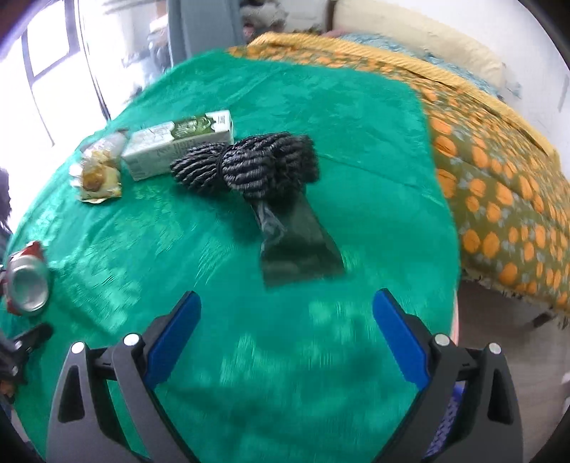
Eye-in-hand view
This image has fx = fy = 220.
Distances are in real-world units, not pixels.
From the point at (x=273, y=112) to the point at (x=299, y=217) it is 20.8 cm.
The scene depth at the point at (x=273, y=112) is 27.6 cm.
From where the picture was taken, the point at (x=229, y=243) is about 15.5 cm away.
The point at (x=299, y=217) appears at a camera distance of 14.9 cm.
